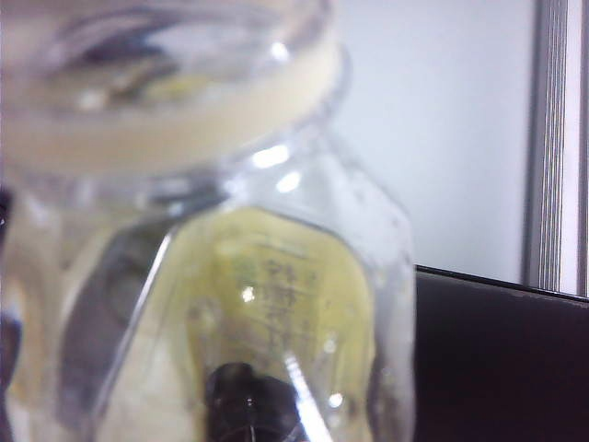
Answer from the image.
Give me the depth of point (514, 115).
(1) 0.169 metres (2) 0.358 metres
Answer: (2)
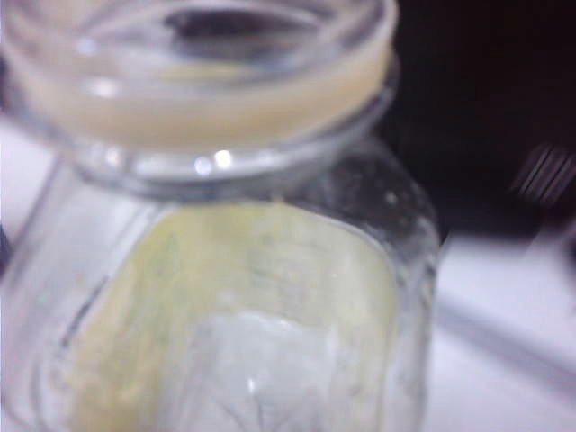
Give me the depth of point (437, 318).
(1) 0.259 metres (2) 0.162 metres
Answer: (1)
